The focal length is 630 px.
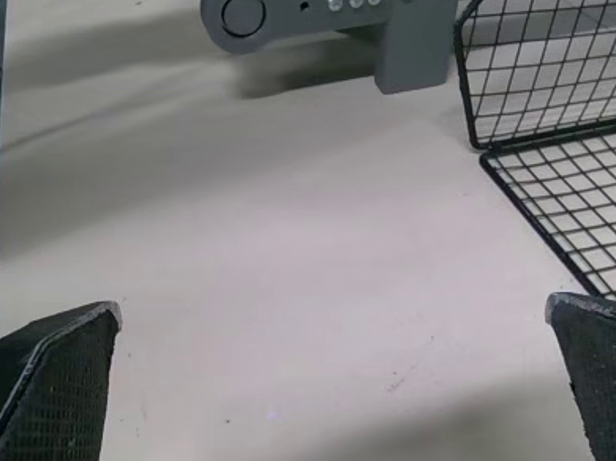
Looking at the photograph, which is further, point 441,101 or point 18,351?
point 441,101

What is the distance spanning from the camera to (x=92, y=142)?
1.074ft

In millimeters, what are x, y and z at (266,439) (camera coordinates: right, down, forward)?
(-13, 66, 191)

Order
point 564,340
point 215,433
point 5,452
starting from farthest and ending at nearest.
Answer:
point 215,433 → point 564,340 → point 5,452

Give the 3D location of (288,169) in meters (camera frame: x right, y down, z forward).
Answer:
(-0.010, -0.029, 0.305)

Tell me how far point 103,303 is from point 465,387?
0.478ft

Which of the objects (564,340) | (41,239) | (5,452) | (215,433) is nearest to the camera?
(5,452)

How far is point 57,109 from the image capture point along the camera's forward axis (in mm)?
359

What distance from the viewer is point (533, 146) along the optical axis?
322 mm

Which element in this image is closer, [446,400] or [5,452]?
[5,452]

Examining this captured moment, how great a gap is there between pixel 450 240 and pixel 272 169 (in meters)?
0.093

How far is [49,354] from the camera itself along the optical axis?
0.072 metres

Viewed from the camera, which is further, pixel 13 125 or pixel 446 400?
pixel 13 125

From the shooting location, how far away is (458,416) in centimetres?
19.8

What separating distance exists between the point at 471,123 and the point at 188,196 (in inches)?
5.65

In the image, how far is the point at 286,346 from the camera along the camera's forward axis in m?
0.221

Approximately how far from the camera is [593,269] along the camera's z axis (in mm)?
257

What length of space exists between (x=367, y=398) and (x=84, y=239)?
5.64 inches

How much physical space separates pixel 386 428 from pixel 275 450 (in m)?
0.036

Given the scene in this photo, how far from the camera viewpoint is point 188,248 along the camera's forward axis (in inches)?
10.32

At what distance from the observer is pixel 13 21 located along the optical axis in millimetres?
468

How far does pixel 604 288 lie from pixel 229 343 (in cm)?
15.0

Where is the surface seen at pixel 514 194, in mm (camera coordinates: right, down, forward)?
(93, -16, 288)
